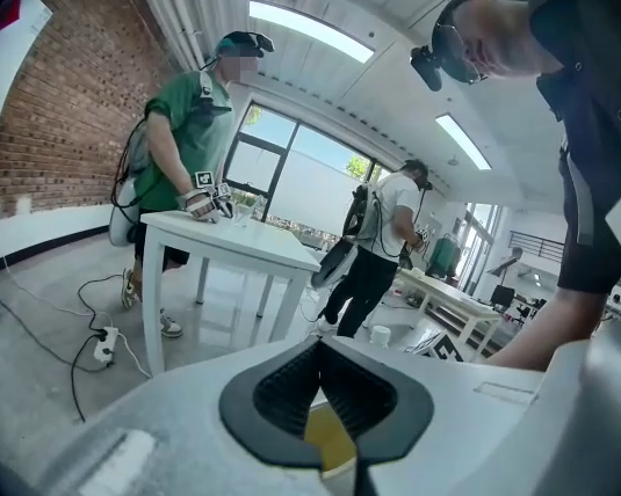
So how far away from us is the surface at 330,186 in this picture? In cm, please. 323.2 centimetres or so.
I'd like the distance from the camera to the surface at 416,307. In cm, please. Estimated at 301.5 centimetres.
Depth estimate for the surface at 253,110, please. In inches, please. Looks like 98.2 inches.
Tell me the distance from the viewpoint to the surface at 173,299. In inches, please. Estimated at 44.4 inches.
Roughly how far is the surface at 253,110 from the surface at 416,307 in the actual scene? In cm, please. Roughly 471.9 centimetres.
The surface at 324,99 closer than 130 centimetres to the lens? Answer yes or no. no
